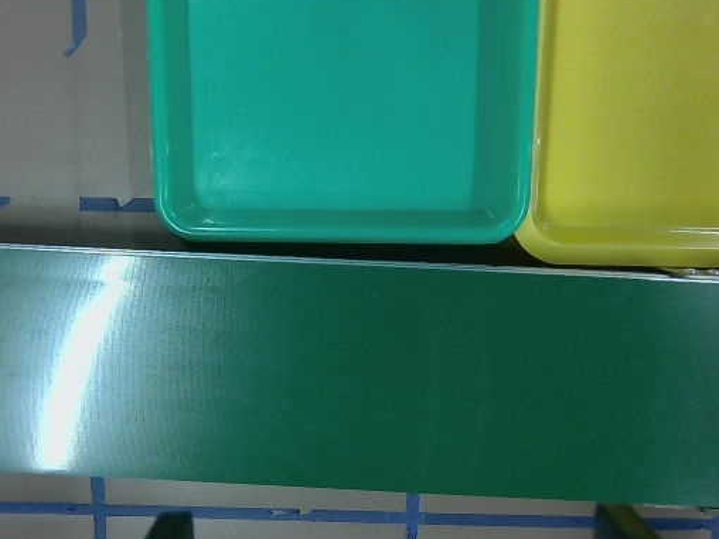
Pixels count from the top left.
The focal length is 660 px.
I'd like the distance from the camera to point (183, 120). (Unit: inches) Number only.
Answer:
17.8
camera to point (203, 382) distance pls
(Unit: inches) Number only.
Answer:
16.4
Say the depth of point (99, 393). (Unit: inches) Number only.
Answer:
16.5
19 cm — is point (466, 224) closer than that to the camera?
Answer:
no
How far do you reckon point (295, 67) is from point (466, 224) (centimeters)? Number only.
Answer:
15.9
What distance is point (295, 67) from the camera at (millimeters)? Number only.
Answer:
454
